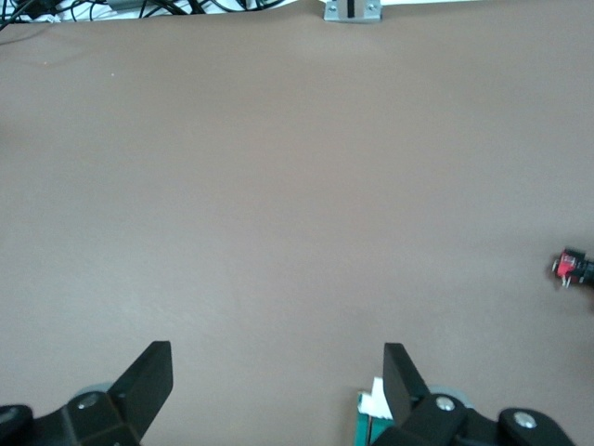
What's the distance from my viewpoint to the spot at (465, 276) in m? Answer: 0.350 meters
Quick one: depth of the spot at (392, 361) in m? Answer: 0.134 meters
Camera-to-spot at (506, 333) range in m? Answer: 0.324 meters
